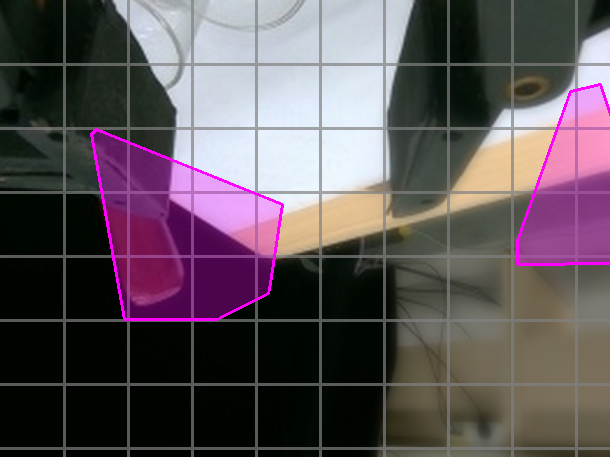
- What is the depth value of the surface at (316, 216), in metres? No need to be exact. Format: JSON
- {"value_m": 0.6}
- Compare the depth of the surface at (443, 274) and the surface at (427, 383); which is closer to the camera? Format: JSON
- {"value": "surface at (427, 383)"}
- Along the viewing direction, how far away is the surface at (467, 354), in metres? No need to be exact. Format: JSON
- {"value_m": 1.7}
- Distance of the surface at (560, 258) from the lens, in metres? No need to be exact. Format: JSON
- {"value_m": 1.8}
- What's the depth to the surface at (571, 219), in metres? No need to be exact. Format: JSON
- {"value_m": 1.6}
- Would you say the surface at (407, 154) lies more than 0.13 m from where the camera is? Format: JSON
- {"value": false}
